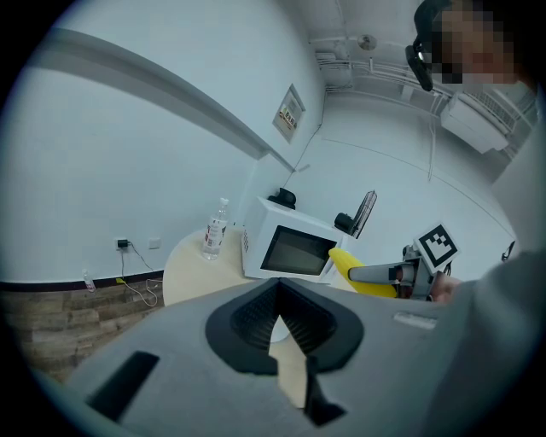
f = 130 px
distance camera the spot at (223, 189)
Use feet.
approximately 3.9 feet
Under 2 feet from the camera, the spot at (314, 166)? (yes/no)
no
What depth would a depth sensor at the camera report for the spot at (202, 259)? Use feet.
approximately 1.3 feet
the spot at (301, 137) further from lens than the spot at (237, 175)
(yes/no)
yes
Find the depth of the spot at (307, 201). Use feet.
approximately 6.0 feet
what depth is the spot at (303, 131) at
Use feet.
approximately 5.3 feet
I'd like to know the distance between the spot at (223, 189) and the spot at (303, 131). Use feet.
approximately 4.5 feet
